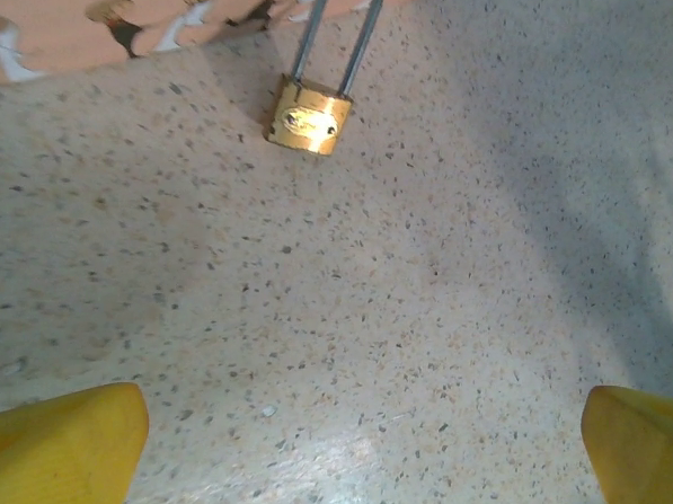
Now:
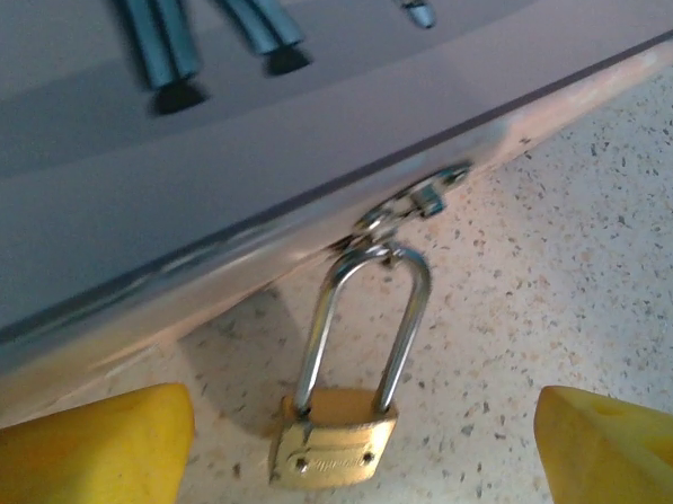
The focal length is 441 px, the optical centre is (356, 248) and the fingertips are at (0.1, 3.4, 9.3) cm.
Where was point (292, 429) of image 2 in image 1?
[289, 86]
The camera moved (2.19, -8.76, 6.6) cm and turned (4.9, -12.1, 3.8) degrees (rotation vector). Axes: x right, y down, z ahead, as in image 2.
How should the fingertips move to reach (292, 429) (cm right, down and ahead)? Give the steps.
Match in image 1: (289, 86)
Lens distortion: small
Corrected for the turn = (289, 86) rotated by (-4.9, 12.1, -3.8) degrees = (374, 131)
Disparity in y = 131 - 429 = -298 px
Pixels from centre = 131 - 248 = -117 px
Depth = (focal length * move down - pixels from centre * move ahead) / disparity = (441 * (-8.76) - (-117) * 6.6) / (-298) = (-3863.16 - (-772.2)) / (-298) = -3090.96 / (-298) = 10.4 cm
Right of the camera = (x - centre x) * depth / focal length = (292 - 356) * 10.4 / 441 = -1.5 cm
Down from the camera = (y - centre y) * depth / focal length = (429 - 248) * 10.4 / 441 = 4.3 cm
Offset = (right, down, depth) - fingertips = (-1.5, 4.3, 10.4) - (0.1, 3.4, 9.3) = (-1.6, 0.9, 1.1) cm
Between the fingers? maybe
